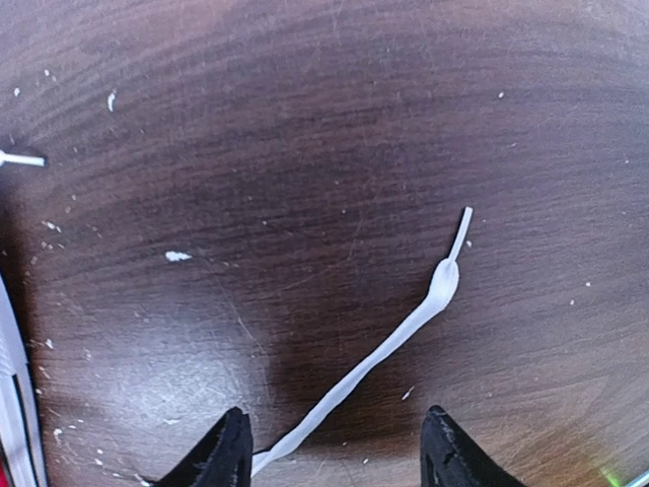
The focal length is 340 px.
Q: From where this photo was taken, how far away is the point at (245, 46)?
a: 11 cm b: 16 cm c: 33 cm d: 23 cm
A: a
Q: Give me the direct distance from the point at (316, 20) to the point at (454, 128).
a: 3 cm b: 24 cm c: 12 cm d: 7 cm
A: d
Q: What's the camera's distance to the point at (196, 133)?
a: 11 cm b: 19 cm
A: a
